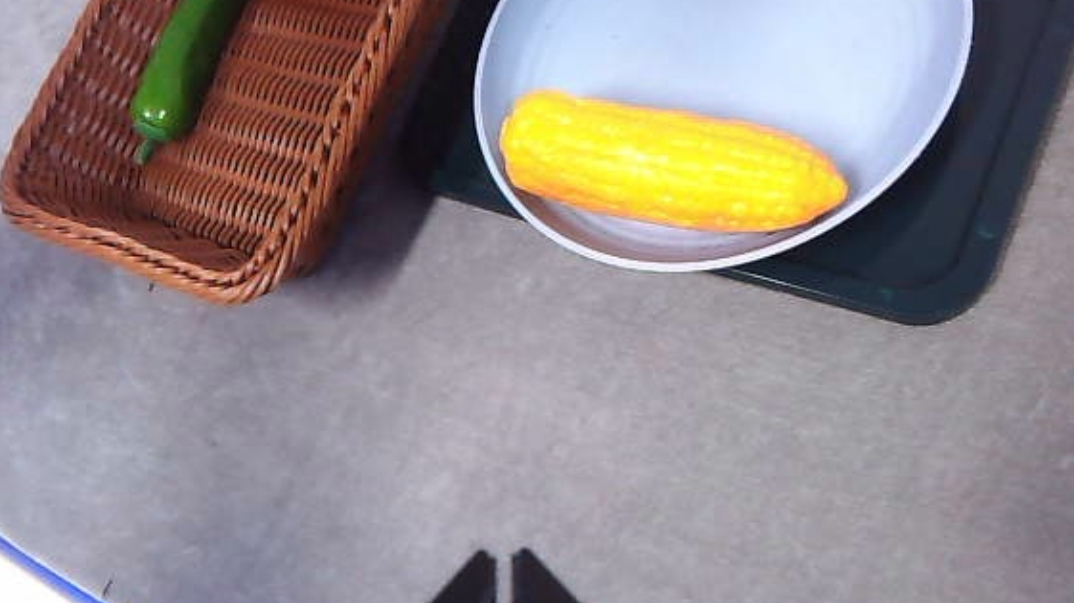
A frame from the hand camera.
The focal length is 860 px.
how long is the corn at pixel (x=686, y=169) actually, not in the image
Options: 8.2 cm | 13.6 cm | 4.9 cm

13.6 cm

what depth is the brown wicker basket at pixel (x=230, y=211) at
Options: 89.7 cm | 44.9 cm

44.9 cm

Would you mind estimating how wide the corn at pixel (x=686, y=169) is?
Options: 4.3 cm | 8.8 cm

4.3 cm

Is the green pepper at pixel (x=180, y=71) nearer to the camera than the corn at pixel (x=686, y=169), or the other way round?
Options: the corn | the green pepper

the corn

